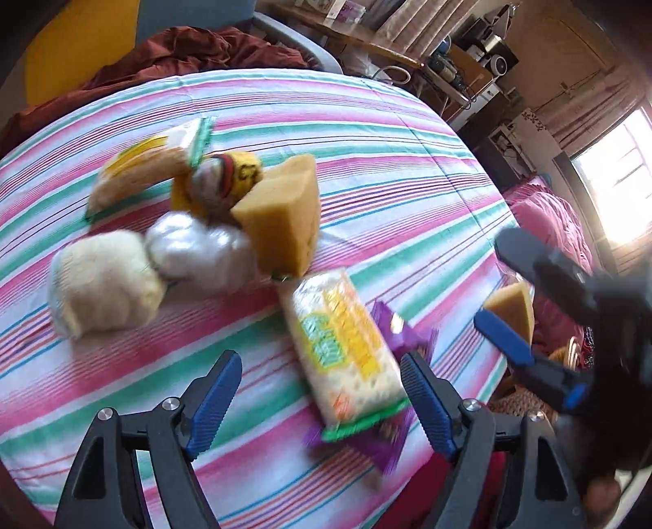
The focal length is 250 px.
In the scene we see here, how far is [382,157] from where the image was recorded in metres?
0.278

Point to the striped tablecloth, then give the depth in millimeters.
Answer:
[387,134], 308 millimeters

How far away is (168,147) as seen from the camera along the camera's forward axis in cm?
11.6

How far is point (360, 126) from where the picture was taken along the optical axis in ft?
0.943

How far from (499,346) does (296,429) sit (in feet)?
0.496

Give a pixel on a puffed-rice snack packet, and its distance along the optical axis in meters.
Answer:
(342, 350), 0.130 meters

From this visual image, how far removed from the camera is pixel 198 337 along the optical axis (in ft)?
0.449

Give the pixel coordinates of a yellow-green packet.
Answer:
(139,171)

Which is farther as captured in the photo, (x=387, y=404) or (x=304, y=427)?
(x=304, y=427)

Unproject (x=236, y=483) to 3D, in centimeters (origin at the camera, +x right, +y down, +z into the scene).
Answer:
(-5.2, 12.3, 11.0)

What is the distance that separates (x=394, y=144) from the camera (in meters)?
0.303

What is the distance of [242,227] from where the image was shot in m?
0.145

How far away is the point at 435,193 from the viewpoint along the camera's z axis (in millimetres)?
298

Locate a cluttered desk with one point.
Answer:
(367,45)

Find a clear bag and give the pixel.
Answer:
[196, 252]

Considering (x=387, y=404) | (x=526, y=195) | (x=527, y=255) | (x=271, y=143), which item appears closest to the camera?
(x=527, y=255)

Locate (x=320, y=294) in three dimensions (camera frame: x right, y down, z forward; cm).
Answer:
(0.0, 0.7, 15.2)

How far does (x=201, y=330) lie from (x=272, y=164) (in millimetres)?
154

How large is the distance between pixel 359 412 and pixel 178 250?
0.408 feet

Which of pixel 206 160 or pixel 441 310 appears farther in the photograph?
pixel 441 310

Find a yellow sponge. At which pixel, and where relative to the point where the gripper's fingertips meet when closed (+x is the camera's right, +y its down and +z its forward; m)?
(281, 216), offset (-0.019, -0.068, -0.010)

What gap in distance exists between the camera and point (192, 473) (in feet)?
0.151

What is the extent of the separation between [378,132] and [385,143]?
24 millimetres
